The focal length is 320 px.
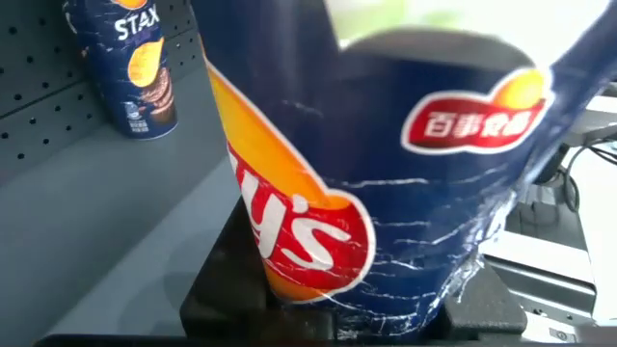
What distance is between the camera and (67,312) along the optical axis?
0.699 feet

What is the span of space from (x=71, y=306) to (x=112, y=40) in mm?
216

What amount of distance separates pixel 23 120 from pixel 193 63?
0.23 metres

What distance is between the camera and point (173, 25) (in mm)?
413

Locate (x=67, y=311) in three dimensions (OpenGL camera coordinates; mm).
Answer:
(-164, -92, -213)

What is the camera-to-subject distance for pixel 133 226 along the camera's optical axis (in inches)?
10.57

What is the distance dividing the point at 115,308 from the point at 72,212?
105 mm

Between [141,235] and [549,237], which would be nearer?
[141,235]

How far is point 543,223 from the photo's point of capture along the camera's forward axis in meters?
0.42

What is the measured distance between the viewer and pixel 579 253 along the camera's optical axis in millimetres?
383

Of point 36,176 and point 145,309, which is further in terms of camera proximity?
point 36,176

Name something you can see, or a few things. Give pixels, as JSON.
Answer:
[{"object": "can", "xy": [386, 173]}]

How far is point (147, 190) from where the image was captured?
0.981 feet

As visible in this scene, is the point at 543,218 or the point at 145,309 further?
the point at 543,218

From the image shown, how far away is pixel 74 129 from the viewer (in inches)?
12.87

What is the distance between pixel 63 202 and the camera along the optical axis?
27.4cm

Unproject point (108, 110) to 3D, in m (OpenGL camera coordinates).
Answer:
(-0.228, 0.077, -0.357)

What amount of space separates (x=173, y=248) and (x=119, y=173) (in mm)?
109
